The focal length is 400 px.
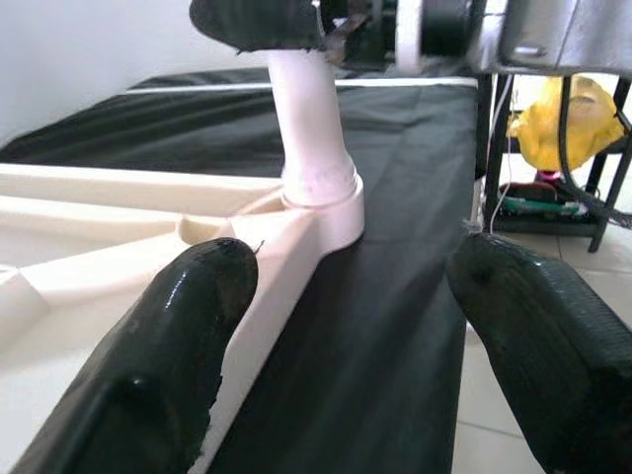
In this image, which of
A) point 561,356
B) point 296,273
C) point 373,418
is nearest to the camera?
point 561,356

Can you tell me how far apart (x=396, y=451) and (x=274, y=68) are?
196 mm

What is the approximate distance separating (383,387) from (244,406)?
0.07m

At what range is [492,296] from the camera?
0.08 m

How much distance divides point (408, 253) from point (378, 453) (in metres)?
0.13

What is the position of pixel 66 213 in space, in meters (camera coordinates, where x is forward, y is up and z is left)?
(0.300, 0.017, 0.190)

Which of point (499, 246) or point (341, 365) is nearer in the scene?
point (499, 246)

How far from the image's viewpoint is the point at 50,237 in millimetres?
303

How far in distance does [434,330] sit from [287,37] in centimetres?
15.7

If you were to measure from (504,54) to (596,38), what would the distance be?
0.04 meters

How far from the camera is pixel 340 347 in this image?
0.21 meters

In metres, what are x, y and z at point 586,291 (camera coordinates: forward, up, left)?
(0.067, -0.009, -0.044)

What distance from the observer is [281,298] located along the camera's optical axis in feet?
0.74

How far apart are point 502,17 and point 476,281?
0.463ft

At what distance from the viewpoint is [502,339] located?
8.0cm

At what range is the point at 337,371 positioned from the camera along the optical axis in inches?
7.90

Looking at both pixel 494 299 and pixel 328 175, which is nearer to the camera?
pixel 494 299

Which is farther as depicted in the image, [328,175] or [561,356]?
[328,175]

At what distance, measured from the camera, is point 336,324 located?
0.23 m

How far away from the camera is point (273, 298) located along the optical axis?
0.22 m

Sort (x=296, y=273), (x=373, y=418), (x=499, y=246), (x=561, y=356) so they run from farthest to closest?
1. (x=296, y=273)
2. (x=373, y=418)
3. (x=499, y=246)
4. (x=561, y=356)

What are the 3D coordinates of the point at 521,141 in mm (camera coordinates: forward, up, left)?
(861, 203, -431)

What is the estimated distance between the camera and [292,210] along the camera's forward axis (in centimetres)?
25.7
